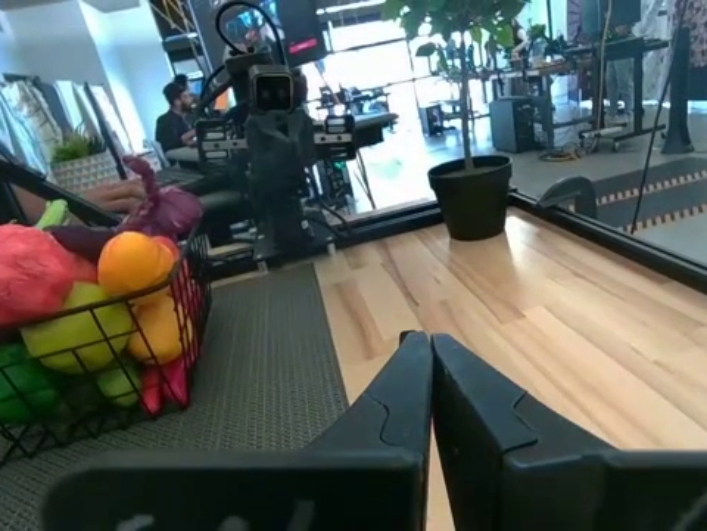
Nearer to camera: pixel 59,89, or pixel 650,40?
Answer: pixel 650,40
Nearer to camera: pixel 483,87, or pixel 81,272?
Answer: pixel 81,272
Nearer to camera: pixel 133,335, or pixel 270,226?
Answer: pixel 133,335
